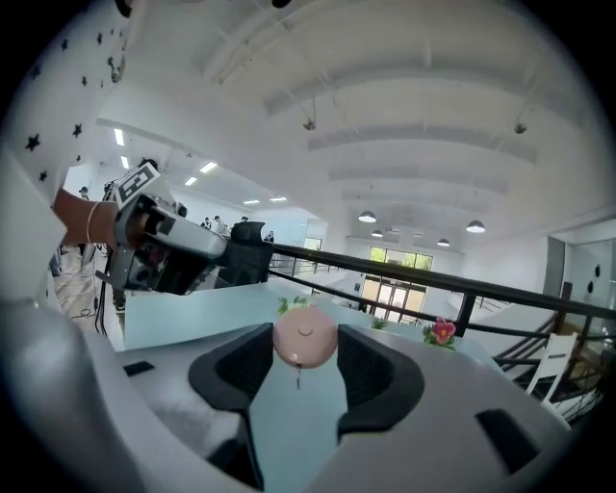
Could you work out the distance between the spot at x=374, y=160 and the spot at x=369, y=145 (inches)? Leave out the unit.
22.9
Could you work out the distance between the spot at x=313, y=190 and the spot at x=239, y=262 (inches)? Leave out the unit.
153.9
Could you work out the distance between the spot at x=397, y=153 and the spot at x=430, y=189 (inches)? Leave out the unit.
70.6
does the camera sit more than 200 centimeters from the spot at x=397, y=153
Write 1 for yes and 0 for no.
1
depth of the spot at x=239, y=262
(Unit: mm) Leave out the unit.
1005
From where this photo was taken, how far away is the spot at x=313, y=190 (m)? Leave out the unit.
4.323
